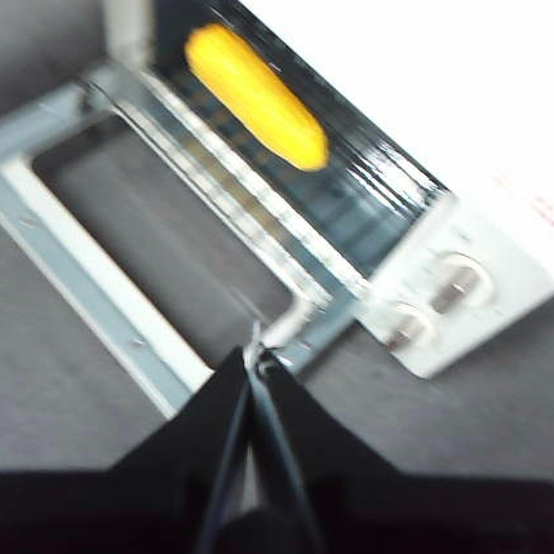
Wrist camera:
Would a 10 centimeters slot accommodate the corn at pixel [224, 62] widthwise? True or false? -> True.
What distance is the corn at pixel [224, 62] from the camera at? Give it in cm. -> Around 42.7 centimeters.
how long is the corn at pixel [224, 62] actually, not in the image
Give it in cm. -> Around 14.3 centimeters.
